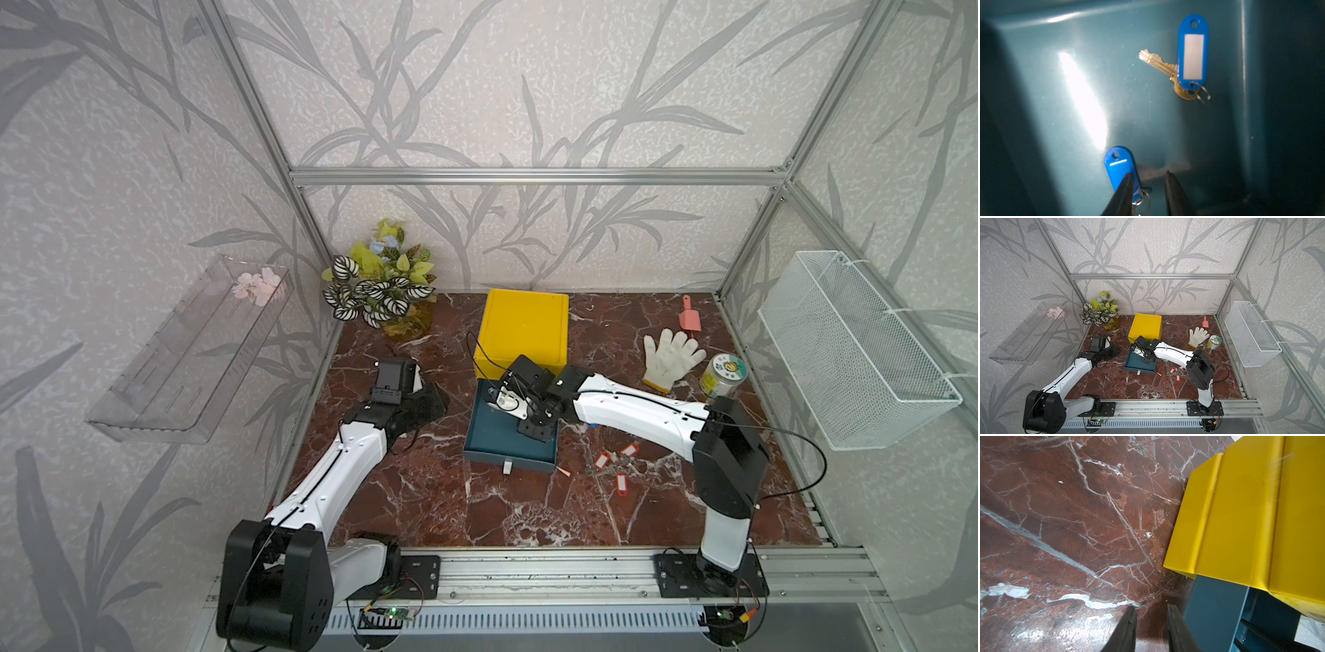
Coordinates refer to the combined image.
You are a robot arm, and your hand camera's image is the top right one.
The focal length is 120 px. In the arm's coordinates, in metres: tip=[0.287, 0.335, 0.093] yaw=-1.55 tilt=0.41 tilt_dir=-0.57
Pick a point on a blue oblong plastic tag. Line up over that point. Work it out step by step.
Blue oblong plastic tag: at (1193, 55)
Where the gripper would land: (1147, 171)
Error right in the picture ≈ 0.031 m
Error up in the picture ≈ 0.086 m
Picture right, in the arm's axes = (cos(yaw), sin(yaw)) = (cos(-1.55), sin(-1.55)) = (0.021, -1.000)
Picture up, in the arm's axes = (-sin(yaw), cos(yaw)) = (1.000, 0.021)
Move = error right × picture right + error up × picture up = 0.031 × (0.021, -1.000) + 0.086 × (1.000, 0.021) = (0.087, -0.029) m
New position = tip + move = (0.287, 0.335) + (0.087, -0.029) = (0.374, 0.306) m
Distance to move = √(0.087² + (-0.029)²) = 0.092 m
Lined up already (within 0.02 m)? 0.092 ≥ 0.02, so no
